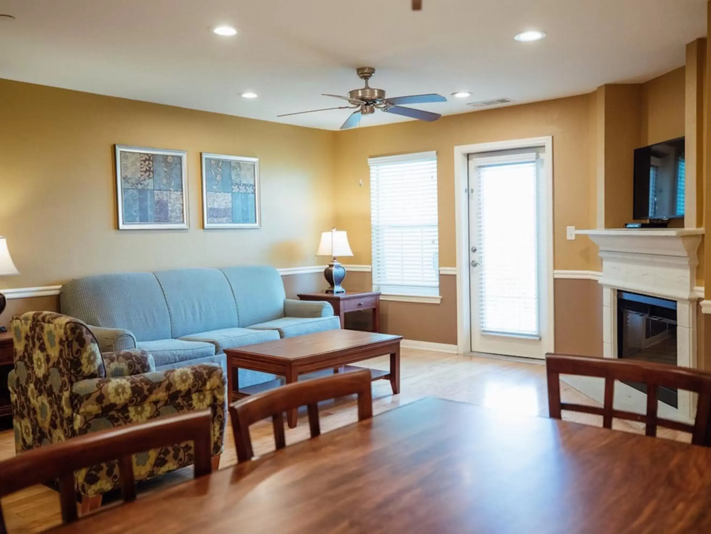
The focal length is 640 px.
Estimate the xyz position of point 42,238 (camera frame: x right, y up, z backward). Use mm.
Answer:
(-2309, 207, -4702)

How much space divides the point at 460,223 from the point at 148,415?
403 centimetres

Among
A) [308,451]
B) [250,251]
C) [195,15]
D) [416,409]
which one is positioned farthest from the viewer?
[250,251]

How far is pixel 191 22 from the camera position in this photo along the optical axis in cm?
344

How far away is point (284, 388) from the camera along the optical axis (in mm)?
1532

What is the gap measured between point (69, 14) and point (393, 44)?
71.7 inches

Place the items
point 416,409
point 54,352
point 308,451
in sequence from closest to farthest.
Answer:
point 308,451, point 416,409, point 54,352

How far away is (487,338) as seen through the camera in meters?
6.26

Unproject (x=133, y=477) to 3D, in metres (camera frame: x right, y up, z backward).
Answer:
(-0.42, -0.40, -1.22)

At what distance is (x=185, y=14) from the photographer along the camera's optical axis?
10.9ft

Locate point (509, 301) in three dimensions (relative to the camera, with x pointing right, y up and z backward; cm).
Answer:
(147, -33, -607)

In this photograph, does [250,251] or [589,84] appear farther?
[250,251]

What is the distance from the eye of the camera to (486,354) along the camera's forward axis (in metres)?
6.25

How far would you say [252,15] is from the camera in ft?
11.0

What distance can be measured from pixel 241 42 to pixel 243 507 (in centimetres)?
324

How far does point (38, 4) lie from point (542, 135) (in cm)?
411

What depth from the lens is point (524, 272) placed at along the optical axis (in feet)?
19.5

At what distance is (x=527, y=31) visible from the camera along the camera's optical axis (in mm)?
3687

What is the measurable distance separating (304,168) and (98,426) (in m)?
4.45

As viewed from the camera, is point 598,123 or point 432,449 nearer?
point 432,449

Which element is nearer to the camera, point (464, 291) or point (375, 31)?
point (375, 31)

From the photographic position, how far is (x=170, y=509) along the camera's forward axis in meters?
1.11

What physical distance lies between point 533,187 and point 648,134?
3.69ft
